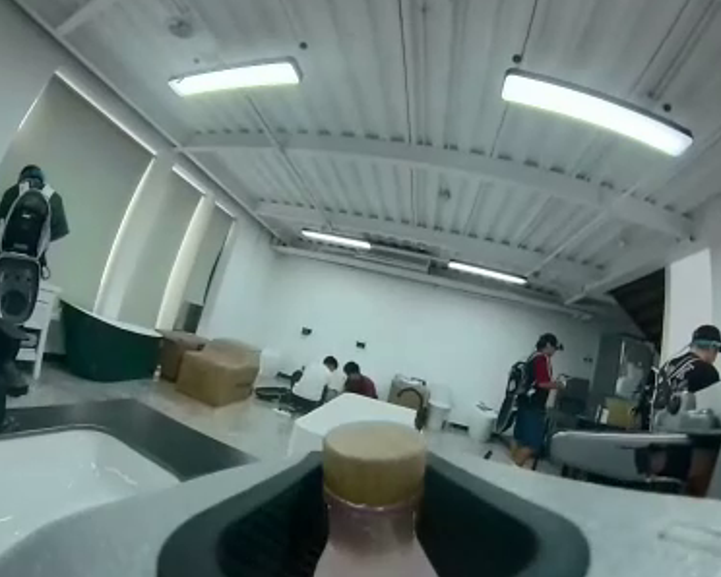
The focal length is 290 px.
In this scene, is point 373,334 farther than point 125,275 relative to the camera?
Yes

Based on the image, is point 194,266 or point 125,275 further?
point 194,266

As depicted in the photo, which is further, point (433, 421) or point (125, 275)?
point (433, 421)

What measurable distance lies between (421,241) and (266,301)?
9.943 feet

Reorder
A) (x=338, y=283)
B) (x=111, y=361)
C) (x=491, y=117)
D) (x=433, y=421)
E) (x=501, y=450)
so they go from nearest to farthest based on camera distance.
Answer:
(x=491, y=117)
(x=111, y=361)
(x=501, y=450)
(x=433, y=421)
(x=338, y=283)

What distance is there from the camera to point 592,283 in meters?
3.58

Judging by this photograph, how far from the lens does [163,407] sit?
2.35 m

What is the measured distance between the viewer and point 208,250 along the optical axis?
4539 millimetres

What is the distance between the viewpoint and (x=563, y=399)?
13.232 feet

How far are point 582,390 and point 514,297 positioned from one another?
2003mm

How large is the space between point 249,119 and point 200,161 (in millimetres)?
1193

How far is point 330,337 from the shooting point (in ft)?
16.74

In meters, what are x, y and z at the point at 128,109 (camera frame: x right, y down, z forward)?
(-2.561, -2.021, 2.506)

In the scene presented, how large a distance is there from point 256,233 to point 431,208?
10.809 ft

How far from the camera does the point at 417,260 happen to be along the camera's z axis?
485.4 centimetres

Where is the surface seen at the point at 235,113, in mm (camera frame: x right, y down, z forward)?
(-1295, -1830, 2695)

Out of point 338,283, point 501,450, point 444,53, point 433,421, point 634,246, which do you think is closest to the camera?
point 444,53

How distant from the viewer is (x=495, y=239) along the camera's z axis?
387.8 cm

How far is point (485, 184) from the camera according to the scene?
9.260 feet

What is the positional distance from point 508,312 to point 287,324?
13.078 feet

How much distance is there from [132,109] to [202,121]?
32.86 inches

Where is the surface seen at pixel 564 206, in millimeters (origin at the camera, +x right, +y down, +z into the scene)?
(2131, -895, 2648)

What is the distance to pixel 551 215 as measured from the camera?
2.88 meters
